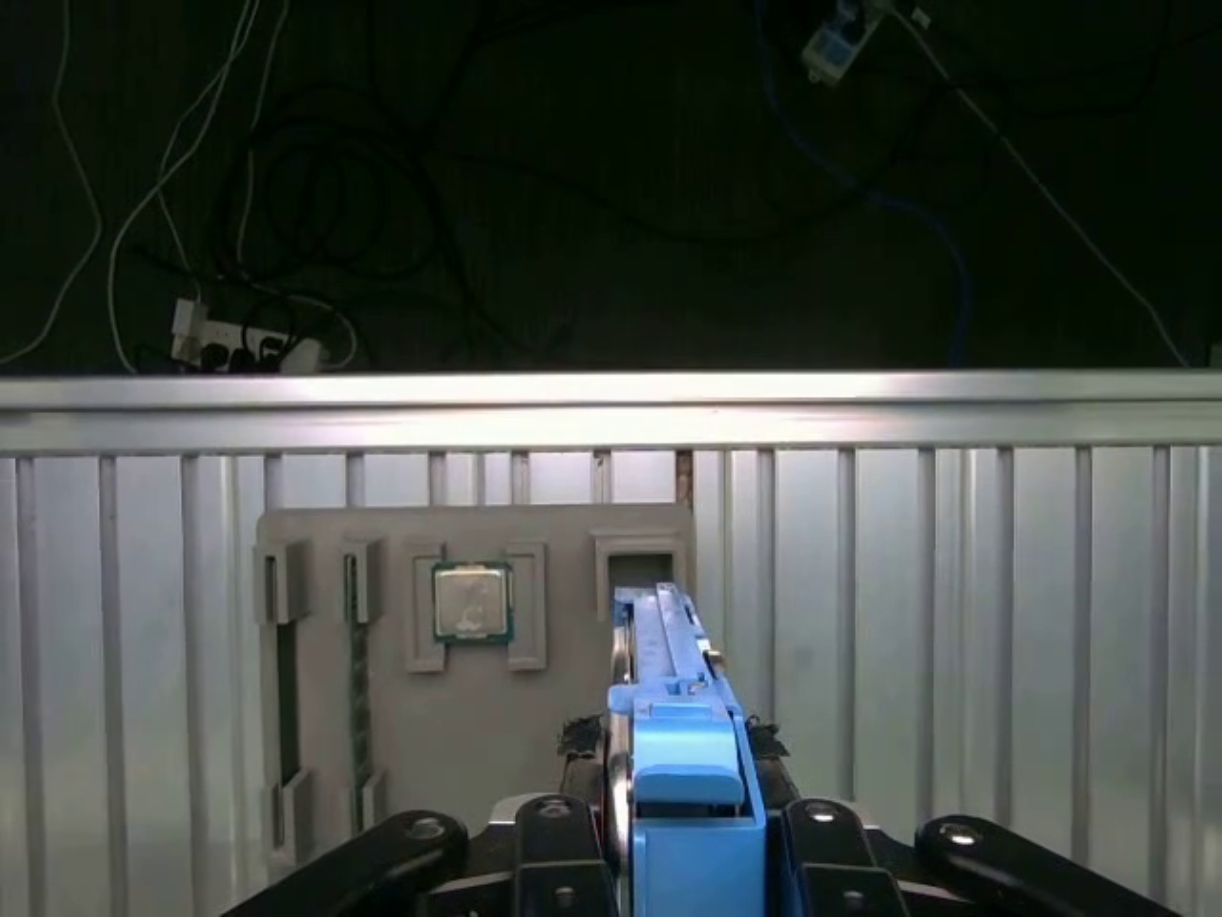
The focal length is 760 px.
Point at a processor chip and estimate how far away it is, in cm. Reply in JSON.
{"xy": [472, 600], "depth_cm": 34.5}
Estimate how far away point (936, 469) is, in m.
0.371
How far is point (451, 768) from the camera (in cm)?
35.6
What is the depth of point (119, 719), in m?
0.363
